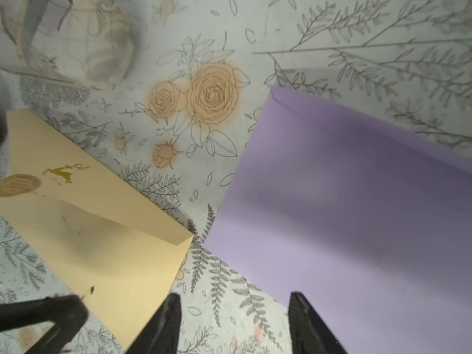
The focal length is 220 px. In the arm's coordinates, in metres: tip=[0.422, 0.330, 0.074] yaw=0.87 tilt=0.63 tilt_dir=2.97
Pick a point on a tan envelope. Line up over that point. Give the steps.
Tan envelope: pixel (98, 233)
Where the gripper would land: (263, 267)
Offset right in the image ≈ -0.144 m
Offset up in the image ≈ 0.012 m
Image right, in the arm's axes = (cos(yaw), sin(yaw)) = (cos(0.87), sin(0.87)) = (0.645, 0.764)
Image up, in the arm's axes = (-sin(yaw), cos(yaw)) = (-0.764, 0.645)
Move = offset right · image right + offset up · image up = -0.144 · (0.645, 0.764) + 0.012 · (-0.764, 0.645) = (-0.102, -0.102) m
New position = tip + move = (0.422, 0.330) + (-0.102, -0.102) = (0.320, 0.228) m
Distance to move = √((-0.102)² + (-0.102)²) = 0.144 m
Lined up to begin with (within 0.02 m)? 0.144 ≥ 0.02, so no
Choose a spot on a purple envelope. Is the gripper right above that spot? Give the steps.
Purple envelope: pixel (385, 220)
Where the gripper would land: (263, 267)
Offset right in the image ≈ 0.068 m
Offset up in the image ≈ 0.031 m
Image right, in the arm's axes = (cos(yaw), sin(yaw)) = (cos(0.87), sin(0.87)) = (0.645, 0.764)
Image up, in the arm's axes = (-sin(yaw), cos(yaw)) = (-0.764, 0.645)
Move = offset right · image right + offset up · image up = 0.068 · (0.645, 0.764) + 0.031 · (-0.764, 0.645) = (0.020, 0.072) m
New position = tip + move = (0.422, 0.330) + (0.020, 0.072) = (0.442, 0.402) m
Distance to move = √(0.020² + 0.072²) = 0.075 m
Lined up (within 0.02 m)? 0.075 ≥ 0.02, so no
